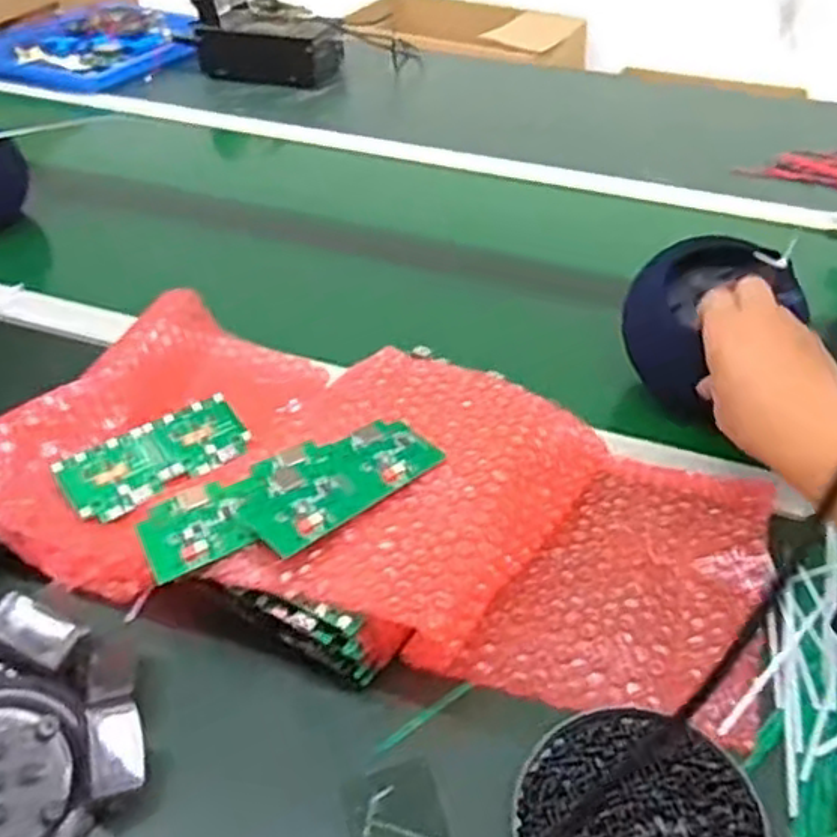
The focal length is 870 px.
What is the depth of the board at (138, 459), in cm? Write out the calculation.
Endpoints: (64, 500), (243, 424)
Physical size ≈ 12.6 cm
Apparent size = √((243 - 64)² + (500 - 424)²) = 194 px
Depth = focal length · physical size / apparent size = 870 · 12.6 / 194 = 56.5 cm
